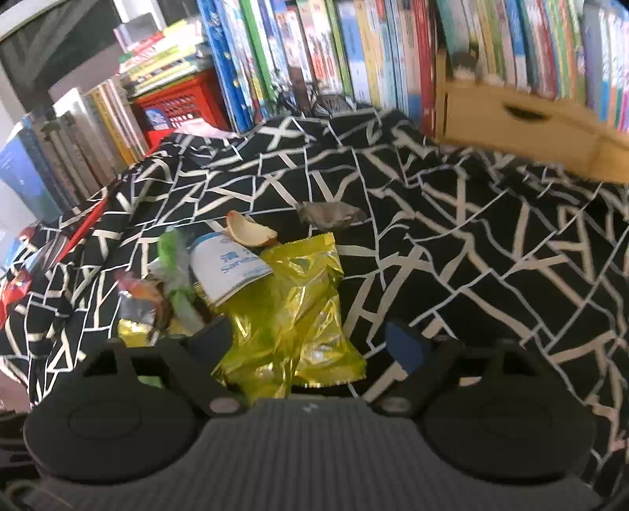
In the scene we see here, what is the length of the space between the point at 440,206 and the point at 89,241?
482 mm

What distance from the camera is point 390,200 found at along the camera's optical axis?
304mm

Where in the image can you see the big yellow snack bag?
(303, 307)

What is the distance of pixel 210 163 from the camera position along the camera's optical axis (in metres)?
0.444

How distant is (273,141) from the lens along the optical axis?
43.0 cm

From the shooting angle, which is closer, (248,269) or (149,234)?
(248,269)

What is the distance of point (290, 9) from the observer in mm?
321

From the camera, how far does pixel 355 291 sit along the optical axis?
0.835 feet

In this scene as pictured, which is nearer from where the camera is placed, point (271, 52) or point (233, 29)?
point (233, 29)

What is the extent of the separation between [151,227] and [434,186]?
0.386m

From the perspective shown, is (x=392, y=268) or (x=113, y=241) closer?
(x=392, y=268)

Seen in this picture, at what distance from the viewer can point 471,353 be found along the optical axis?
0.245 ft

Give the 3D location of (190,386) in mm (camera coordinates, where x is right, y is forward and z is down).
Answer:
(-30, 62, 33)

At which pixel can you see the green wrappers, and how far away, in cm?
(173, 256), 27.2 cm

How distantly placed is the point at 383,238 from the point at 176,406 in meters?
0.242

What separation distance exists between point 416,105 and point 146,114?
1.790 ft

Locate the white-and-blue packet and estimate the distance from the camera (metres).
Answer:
(228, 267), 0.258 metres

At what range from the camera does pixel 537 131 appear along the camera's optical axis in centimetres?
28.5

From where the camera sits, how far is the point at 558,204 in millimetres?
263

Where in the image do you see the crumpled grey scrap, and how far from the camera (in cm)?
(330, 215), 29.6 cm

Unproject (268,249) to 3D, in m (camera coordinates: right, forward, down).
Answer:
(-0.043, 0.290, -0.002)
